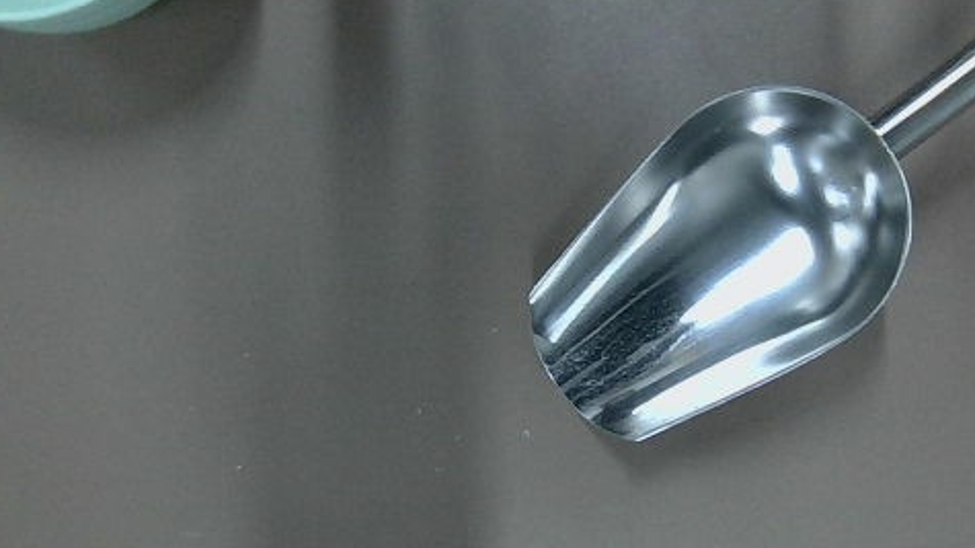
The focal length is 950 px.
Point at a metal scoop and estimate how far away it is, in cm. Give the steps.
Position in the image: (752, 245)
Endpoints: (745, 90), (906, 251)
Span in pixels = sqrt((906 - 745)^2 + (251 - 90)^2) = 228 px
Physical span ≈ 8.2 cm
Depth = focal length * physical span / span in pixels = 950 * 8.2 / 228 = 34.2 cm
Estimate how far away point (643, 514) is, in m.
0.371
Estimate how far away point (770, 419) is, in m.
0.371
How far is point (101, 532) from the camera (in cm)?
37.4
